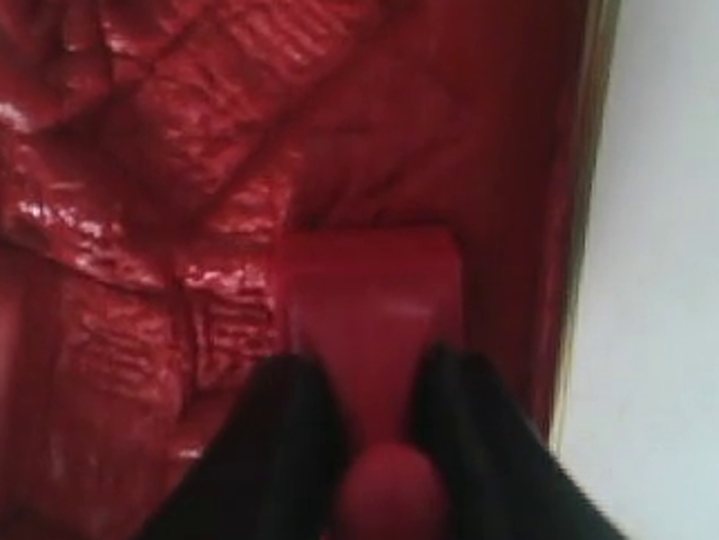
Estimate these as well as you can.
<question>Say the depth of pixel (657,420).</question>
<answer>Pixel (657,420) has a depth from the camera of 162 mm.</answer>
<question>Give me the depth of pixel (519,286).</question>
<answer>Pixel (519,286) sits 141 mm from the camera.</answer>
<question>Can you see whether pixel (624,204) or pixel (157,34) is farther from the camera?</question>
<answer>Between pixel (624,204) and pixel (157,34), the object deeper in the scene is pixel (624,204).</answer>
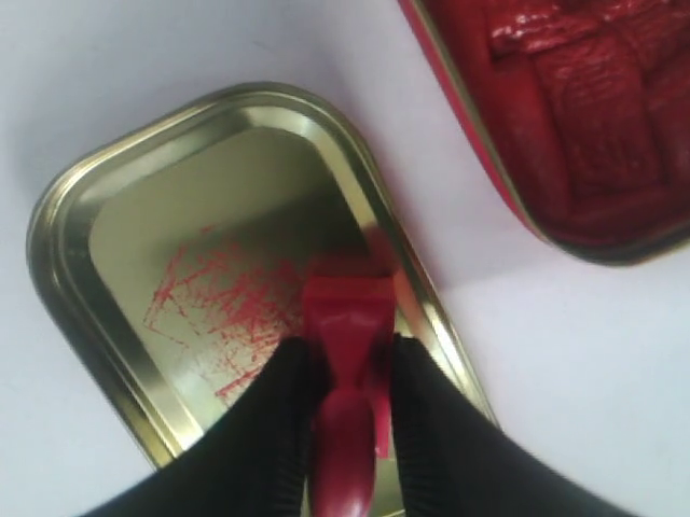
<question>Say the depth of pixel (228,243).</question>
<answer>Pixel (228,243) has a depth from the camera of 139 mm.</answer>
<question>Give me the depth of pixel (77,126).</question>
<answer>Pixel (77,126) sits 135 mm from the camera.</answer>
<question>Can you see whether pixel (122,388) or pixel (352,404) is farther from the camera?</question>
<answer>Between pixel (122,388) and pixel (352,404), the object deeper in the scene is pixel (122,388).</answer>
